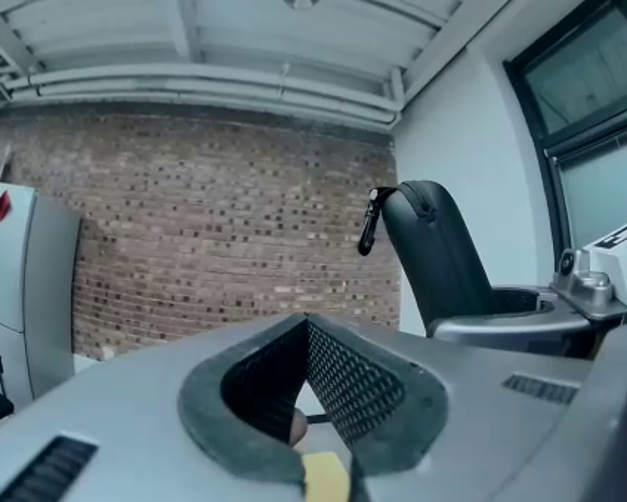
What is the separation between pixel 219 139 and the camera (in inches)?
59.30

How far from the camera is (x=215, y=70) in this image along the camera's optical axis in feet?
3.552

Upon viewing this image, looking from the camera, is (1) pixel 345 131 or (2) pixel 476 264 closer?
(2) pixel 476 264

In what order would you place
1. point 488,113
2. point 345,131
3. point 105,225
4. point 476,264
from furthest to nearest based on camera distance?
point 345,131 → point 105,225 → point 488,113 → point 476,264

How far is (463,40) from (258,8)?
1376 mm

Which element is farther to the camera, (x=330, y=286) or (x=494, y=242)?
(x=330, y=286)

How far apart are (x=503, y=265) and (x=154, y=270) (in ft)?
6.966

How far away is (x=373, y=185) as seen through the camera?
1845 millimetres

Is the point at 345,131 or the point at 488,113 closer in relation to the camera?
the point at 488,113

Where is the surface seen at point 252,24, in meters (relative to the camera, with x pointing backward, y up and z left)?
(-1.011, 1.533, 0.420)

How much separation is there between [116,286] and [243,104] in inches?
67.72

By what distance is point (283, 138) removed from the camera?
164.2 centimetres

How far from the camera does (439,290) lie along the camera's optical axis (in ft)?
0.450

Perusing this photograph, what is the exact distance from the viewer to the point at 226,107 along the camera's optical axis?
1516 mm

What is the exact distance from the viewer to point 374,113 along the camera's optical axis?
1529mm

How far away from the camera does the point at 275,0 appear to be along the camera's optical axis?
842mm

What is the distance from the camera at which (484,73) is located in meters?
0.881

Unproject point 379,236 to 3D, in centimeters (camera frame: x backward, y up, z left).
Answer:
(-184.2, 11.5, -55.2)

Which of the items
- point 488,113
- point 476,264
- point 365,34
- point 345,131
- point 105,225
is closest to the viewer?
point 476,264

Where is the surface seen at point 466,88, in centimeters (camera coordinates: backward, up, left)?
(-103.9, 99.6, -101.9)

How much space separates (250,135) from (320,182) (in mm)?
686

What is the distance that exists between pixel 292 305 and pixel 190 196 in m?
1.093

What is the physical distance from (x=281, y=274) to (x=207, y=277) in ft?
1.717
